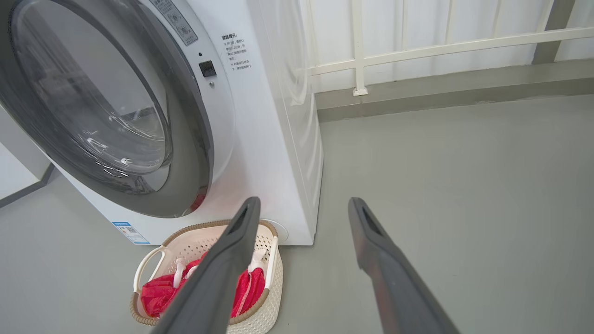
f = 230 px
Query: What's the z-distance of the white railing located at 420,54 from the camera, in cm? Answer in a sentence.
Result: In this image, the depth of the white railing located at 420,54 is roughly 104.1 cm.
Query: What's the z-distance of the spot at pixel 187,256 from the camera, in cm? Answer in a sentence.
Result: In this image, the depth of the spot at pixel 187,256 is roughly 57.1 cm.
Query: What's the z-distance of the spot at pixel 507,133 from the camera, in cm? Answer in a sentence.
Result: In this image, the depth of the spot at pixel 507,133 is roughly 78.8 cm.
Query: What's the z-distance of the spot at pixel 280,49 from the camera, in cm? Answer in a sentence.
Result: In this image, the depth of the spot at pixel 280,49 is roughly 41.9 cm.
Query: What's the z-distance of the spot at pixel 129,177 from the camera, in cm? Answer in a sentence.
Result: In this image, the depth of the spot at pixel 129,177 is roughly 48.4 cm.
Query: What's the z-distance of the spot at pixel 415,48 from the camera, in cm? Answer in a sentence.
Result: In this image, the depth of the spot at pixel 415,48 is roughly 108.0 cm.
